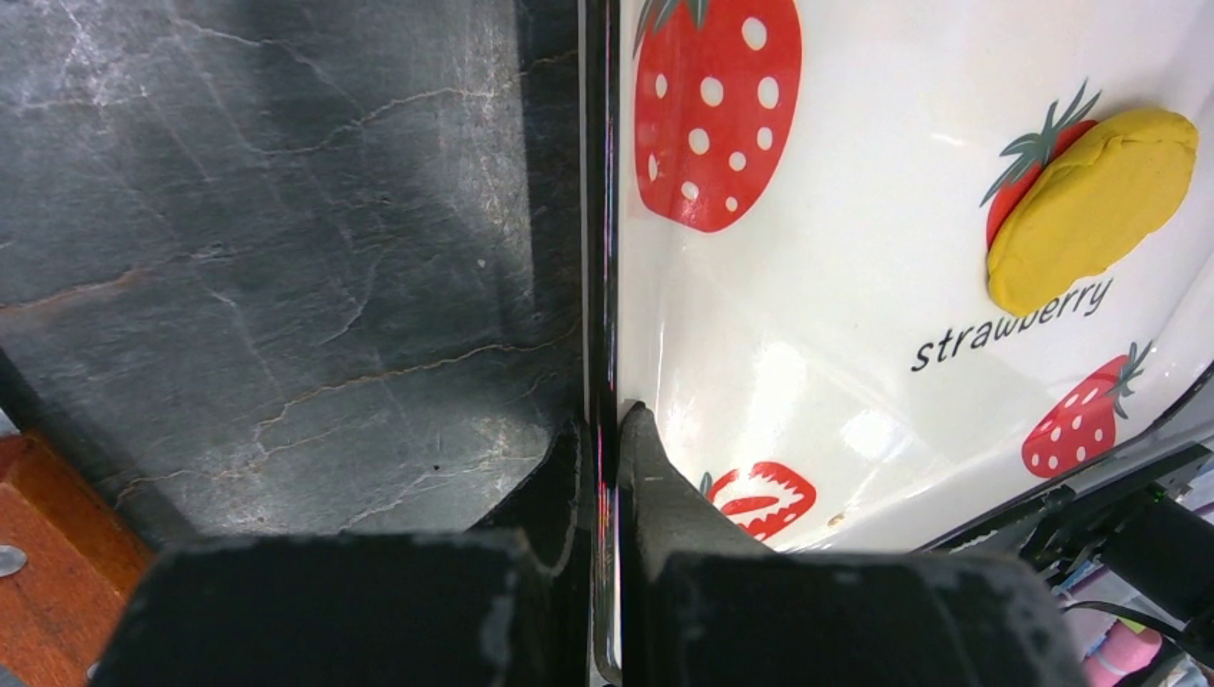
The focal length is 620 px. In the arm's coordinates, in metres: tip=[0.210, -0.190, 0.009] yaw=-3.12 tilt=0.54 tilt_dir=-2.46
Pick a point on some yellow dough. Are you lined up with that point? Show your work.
Yellow dough: at (1105, 193)
Spot straight below the gripper: (601, 412)
Offset right in the image ~ 0.163 m
Offset up in the image ~ 0.036 m
Image right, in the arm's axes = (cos(yaw), sin(yaw)) = (cos(-3.12), sin(-3.12)) = (-1.000, -0.022)
Image up, in the arm's axes = (-sin(yaw), cos(yaw)) = (0.022, -1.000)
Move = offset right * image right + offset up * image up = 0.163 * (-1.000, -0.022) + 0.036 * (0.022, -1.000) = (-0.162, -0.040) m
Goal = tip + move = (0.210, -0.190) + (-0.162, -0.040) = (0.048, -0.230) m
Distance to move = sqrt((-0.162)**2 + (-0.040)**2) = 0.167 m
Lined up (within 0.02 m)? 0.167 >= 0.02, so no
